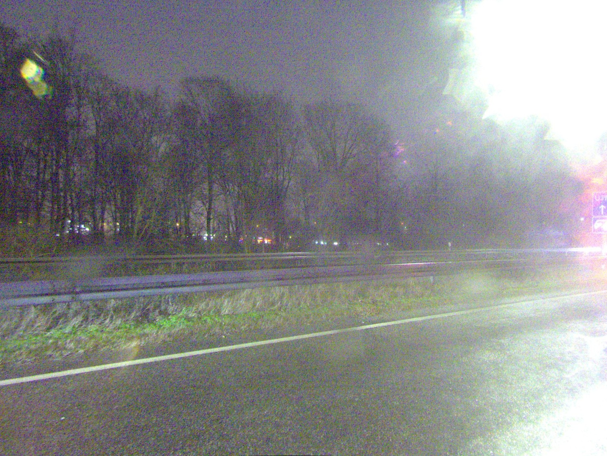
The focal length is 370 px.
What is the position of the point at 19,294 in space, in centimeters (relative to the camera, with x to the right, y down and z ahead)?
(-367, 83, 469)

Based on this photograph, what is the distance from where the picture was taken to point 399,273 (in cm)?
843

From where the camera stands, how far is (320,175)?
23936mm

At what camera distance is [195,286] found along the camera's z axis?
596 cm

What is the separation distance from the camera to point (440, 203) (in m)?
62.9

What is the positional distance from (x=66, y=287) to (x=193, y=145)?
18071 mm

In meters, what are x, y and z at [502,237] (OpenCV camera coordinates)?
(17.77, 0.78, 33.99)

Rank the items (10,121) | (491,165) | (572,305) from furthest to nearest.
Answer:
(491,165) → (10,121) → (572,305)

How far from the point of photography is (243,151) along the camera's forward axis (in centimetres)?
2364

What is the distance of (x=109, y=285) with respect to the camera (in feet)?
17.4

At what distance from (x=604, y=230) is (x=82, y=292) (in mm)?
19520

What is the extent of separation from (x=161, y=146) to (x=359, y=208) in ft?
44.5

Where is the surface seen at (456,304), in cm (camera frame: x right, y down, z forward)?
(308, 147, 766)

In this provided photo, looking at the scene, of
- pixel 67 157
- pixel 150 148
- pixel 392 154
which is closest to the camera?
pixel 150 148

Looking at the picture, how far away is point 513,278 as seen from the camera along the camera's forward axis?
10.7 m

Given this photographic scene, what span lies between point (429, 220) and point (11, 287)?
5866 centimetres

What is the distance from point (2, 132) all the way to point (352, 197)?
24.3m

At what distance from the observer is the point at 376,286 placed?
28.2 ft

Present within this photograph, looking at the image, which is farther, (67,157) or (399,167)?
(399,167)

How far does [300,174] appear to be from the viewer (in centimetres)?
2281

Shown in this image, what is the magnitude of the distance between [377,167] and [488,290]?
123 feet

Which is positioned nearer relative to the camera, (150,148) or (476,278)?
(476,278)

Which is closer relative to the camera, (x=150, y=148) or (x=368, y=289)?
(x=368, y=289)
